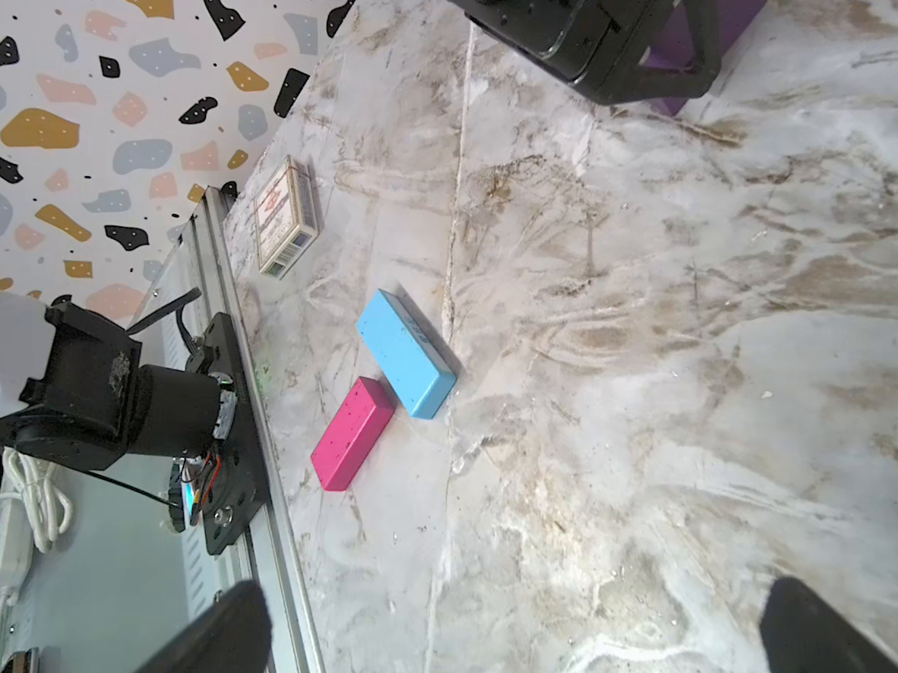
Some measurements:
[INFO] claw tip to the small card box near x=286, y=226 distance: 389 mm
